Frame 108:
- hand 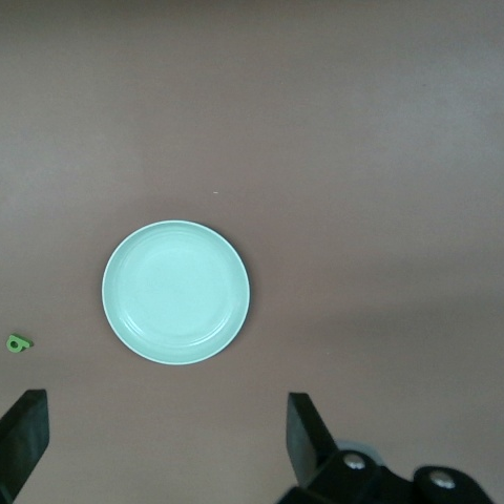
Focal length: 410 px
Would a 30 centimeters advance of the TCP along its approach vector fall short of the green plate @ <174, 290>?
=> Yes
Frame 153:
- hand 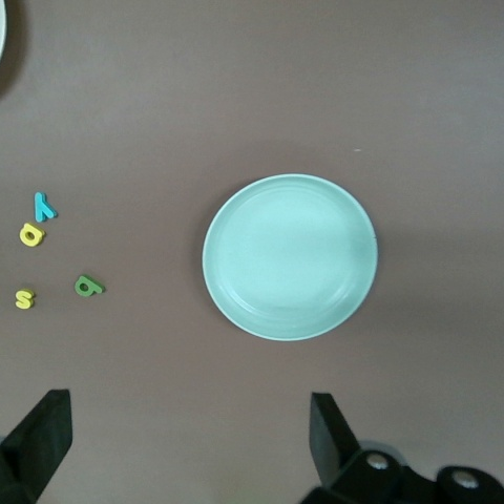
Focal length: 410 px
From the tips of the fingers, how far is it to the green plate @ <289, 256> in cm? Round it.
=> Roughly 34 centimeters
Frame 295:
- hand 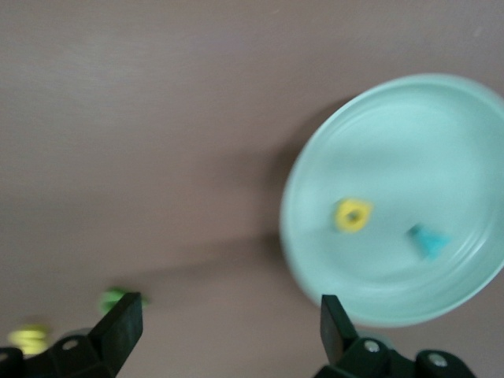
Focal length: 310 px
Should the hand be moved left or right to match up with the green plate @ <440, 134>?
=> Right
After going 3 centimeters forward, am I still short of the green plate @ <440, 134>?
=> Yes
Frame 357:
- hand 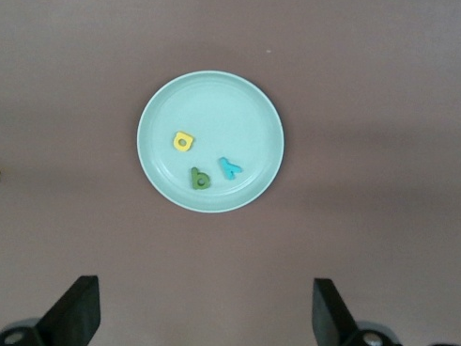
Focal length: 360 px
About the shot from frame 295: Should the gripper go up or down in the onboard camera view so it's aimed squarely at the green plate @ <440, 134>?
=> Up
